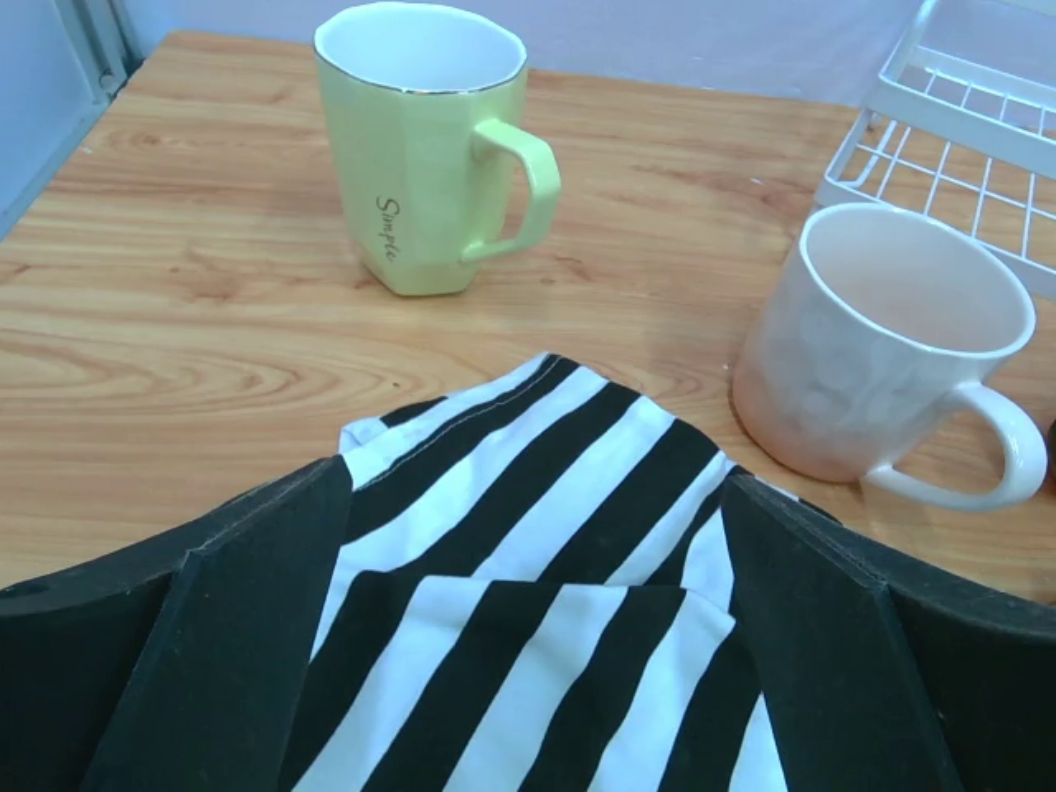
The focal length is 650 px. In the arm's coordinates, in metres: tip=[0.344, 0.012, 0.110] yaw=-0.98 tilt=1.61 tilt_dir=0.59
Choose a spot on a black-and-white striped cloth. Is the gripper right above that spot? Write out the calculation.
Black-and-white striped cloth: pixel (530, 627)
Going straight down, the gripper lands at: (513, 606)
Error right in the picture ≈ 0.006 m
Error up in the picture ≈ -0.005 m
Picture right, in the arm's axes = (cos(yaw), sin(yaw)) = (cos(-0.98), sin(-0.98)) = (0.557, -0.830)
Picture up, in the arm's axes = (-sin(yaw), cos(yaw)) = (0.830, 0.557)
Move = error right × picture right + error up × picture up = 0.006 × (0.557, -0.830) + (-0.005) × (0.830, 0.557) = (-0.001, -0.008) m
Target = tip + move = (0.344, 0.012) + (-0.001, -0.008) = (0.343, 0.004) m
Distance to move = √((-0.001)² + (-0.008)²) = 0.008 m
Lined up (within 0.02 m)? 0.008 < 0.02, so yes
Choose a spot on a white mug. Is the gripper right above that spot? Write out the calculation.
White mug: pixel (827, 339)
Going straight down, the gripper lands at: (513, 606)
Error right in the picture ≈ 0.107 m
Error up in the picture ≈ 0.090 m
Picture right, in the arm's axes = (cos(yaw), sin(yaw)) = (cos(-0.98), sin(-0.98)) = (0.557, -0.830)
Picture up, in the arm's axes = (-sin(yaw), cos(yaw)) = (0.830, 0.557)
Move = error right × picture right + error up × picture up = 0.107 × (0.557, -0.830) + 0.090 × (0.830, 0.557) = (0.134, -0.039) m
Target = tip + move = (0.344, 0.012) + (0.134, -0.039) = (0.478, -0.027) m
Distance to move = √(0.134² + (-0.039)²) = 0.140 m
Lined up (within 0.02 m)? 0.140 ≥ 0.02, so no
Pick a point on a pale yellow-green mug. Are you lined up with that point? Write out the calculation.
Pale yellow-green mug: pixel (413, 193)
Going straight down, the gripper lands at: (513, 606)
Error right in the picture ≈ -0.052 m
Error up in the picture ≈ 0.154 m
Picture right, in the arm's axes = (cos(yaw), sin(yaw)) = (cos(-0.98), sin(-0.98)) = (0.557, -0.830)
Picture up, in the arm's axes = (-sin(yaw), cos(yaw)) = (0.830, 0.557)
Move = error right × picture right + error up × picture up = -0.052 × (0.557, -0.830) + 0.154 × (0.830, 0.557) = (0.099, 0.129) m
Target = tip + move = (0.344, 0.012) + (0.099, 0.129) = (0.443, 0.141) m
Distance to move = √(0.099² + 0.129²) = 0.163 m
Lined up (within 0.02 m)? 0.163 ≥ 0.02, so no
